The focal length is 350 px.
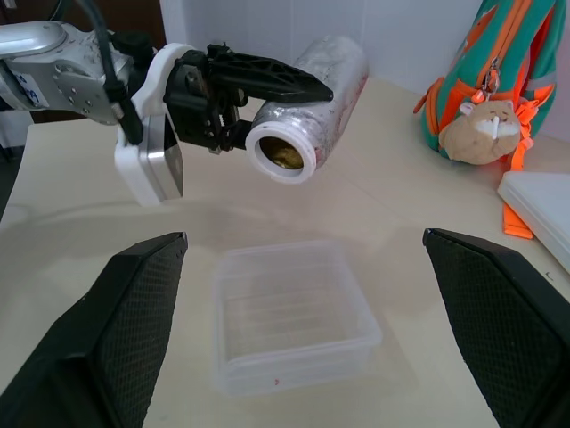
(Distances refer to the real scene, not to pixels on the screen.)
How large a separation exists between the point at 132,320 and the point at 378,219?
0.359 metres

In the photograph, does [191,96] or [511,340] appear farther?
[191,96]

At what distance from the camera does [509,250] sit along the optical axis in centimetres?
7.6

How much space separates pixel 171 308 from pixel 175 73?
7.17 inches

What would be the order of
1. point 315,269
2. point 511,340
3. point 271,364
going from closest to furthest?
point 511,340 → point 271,364 → point 315,269

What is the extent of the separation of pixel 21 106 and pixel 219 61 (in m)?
0.166

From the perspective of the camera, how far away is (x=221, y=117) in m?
0.252

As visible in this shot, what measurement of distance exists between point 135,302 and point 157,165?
154mm

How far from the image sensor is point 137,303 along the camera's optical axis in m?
0.069

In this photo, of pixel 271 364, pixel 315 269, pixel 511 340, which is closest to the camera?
pixel 511 340

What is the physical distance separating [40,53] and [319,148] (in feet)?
0.684

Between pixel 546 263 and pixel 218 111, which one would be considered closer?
pixel 218 111

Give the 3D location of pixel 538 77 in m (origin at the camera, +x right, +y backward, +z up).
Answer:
(0.374, -0.510, 0.195)

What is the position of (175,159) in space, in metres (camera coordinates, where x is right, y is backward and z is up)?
(-0.070, -0.228, 0.034)

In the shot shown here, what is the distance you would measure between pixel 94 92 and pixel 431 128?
0.461m

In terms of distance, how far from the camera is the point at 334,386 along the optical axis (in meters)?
0.236

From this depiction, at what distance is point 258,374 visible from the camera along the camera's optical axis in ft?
0.706

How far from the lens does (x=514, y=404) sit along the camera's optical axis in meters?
0.064

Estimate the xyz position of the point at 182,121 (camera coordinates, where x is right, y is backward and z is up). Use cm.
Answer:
(-6.8, -23.7, 6.0)

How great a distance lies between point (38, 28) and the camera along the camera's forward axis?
0.815 ft

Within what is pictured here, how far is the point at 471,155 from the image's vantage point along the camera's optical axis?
1.439ft

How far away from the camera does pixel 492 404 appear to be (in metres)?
0.070
